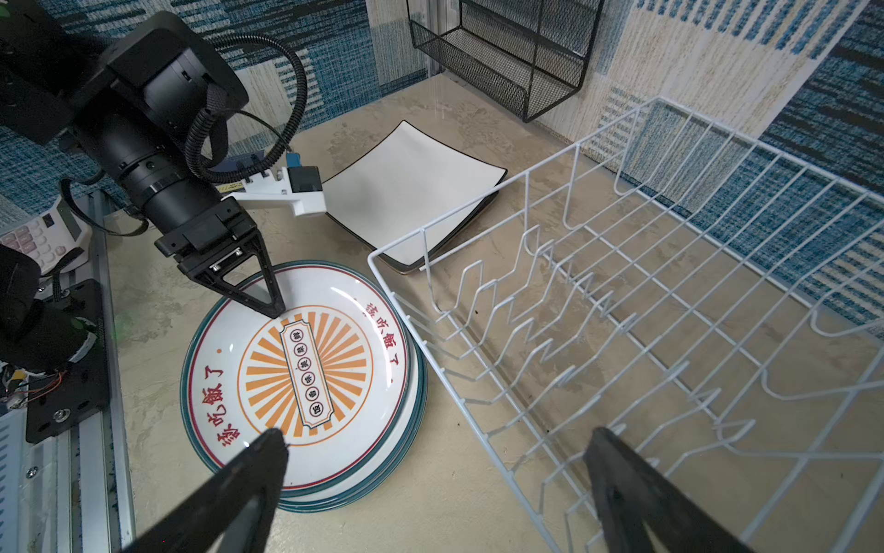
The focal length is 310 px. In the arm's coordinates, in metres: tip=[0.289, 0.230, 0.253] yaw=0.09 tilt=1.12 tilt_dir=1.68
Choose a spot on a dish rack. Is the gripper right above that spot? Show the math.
Dish rack: pixel (621, 311)
Spot straight below the gripper: (443, 502)
Error right in the image ≈ 0.219 m
Error up in the image ≈ 0.174 m
Image right, in the arm's axes = (cos(yaw), sin(yaw)) = (cos(0.09), sin(0.09)) = (0.996, 0.090)
Image up, in the arm's axes = (-sin(yaw), cos(yaw)) = (-0.090, 0.996)
Move = error right · image right + error up · image up = 0.219 · (0.996, 0.090) + 0.174 · (-0.090, 0.996) = (0.202, 0.193) m
Target = tip + move = (0.289, 0.230) + (0.202, 0.193) = (0.491, 0.423) m
Distance to move = √(0.202² + 0.193²) = 0.279 m
Lined up (within 0.02 m)? 0.279 ≥ 0.02, so no
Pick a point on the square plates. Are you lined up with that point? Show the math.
Square plates: pixel (411, 192)
Spot straight below the gripper: (443, 502)
Error right in the image ≈ -0.040 m
Error up in the image ≈ 0.348 m
Image right, in the arm's axes = (cos(yaw), sin(yaw)) = (cos(0.09), sin(0.09)) = (0.996, 0.090)
Image up, in the arm's axes = (-sin(yaw), cos(yaw)) = (-0.090, 0.996)
Move = error right · image right + error up · image up = -0.040 · (0.996, 0.090) + 0.348 · (-0.090, 0.996) = (-0.071, 0.343) m
Target = tip + move = (0.289, 0.230) + (-0.071, 0.343) = (0.218, 0.573) m
Distance to move = √((-0.071)² + 0.343²) = 0.350 m
Lined up (within 0.02 m)? 0.350 ≥ 0.02, so no
